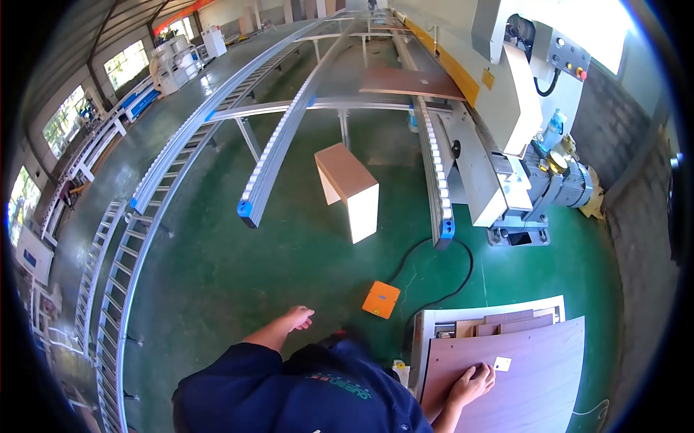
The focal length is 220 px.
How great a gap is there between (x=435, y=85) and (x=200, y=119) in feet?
5.50

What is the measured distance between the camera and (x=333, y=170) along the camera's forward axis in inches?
50.26

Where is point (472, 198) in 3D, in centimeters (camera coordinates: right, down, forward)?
(61.0, -5.9, 96.5)

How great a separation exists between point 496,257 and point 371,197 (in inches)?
47.05

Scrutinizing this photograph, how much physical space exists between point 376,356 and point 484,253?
114.1 cm

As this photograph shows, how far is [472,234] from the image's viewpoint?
159.4cm

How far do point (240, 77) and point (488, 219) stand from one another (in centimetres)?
231.7

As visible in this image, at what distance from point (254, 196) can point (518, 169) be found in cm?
106.7

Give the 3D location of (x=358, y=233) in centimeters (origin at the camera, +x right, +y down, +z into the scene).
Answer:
(7.0, 16.5, 151.8)

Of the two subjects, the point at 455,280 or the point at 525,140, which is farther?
the point at 455,280

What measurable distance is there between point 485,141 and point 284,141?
3.004 feet

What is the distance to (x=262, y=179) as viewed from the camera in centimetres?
80.0

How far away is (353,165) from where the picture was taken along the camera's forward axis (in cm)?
133.2

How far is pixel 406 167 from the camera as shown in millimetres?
1950

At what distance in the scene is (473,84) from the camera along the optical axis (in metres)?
0.88

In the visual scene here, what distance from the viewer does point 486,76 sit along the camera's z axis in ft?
2.40

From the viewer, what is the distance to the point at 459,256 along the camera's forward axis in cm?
154.2

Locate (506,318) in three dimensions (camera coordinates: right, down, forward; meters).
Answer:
(0.533, 0.365, 0.539)

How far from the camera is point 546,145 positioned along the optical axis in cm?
78.8
